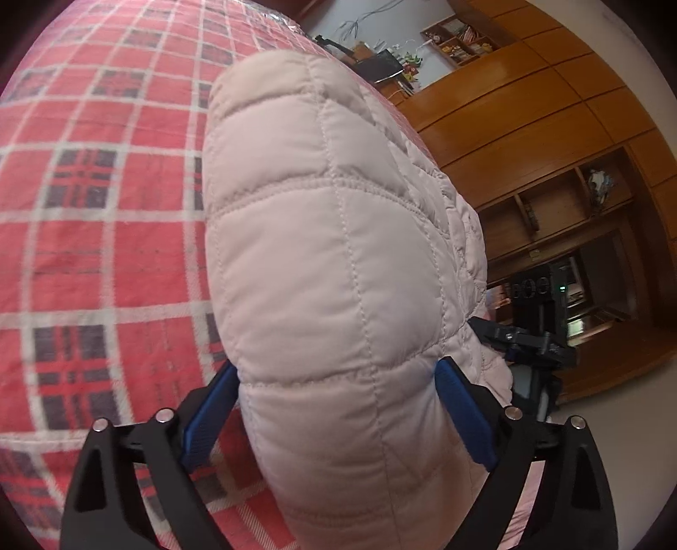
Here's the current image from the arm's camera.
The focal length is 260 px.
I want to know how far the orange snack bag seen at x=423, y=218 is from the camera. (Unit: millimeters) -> Orange snack bag not found
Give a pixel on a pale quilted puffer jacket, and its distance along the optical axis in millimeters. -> x=317, y=211, 90 mm
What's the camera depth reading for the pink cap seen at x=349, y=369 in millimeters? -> Not found
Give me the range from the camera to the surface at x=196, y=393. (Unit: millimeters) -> 82 mm
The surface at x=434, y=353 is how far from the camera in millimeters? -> 113 mm
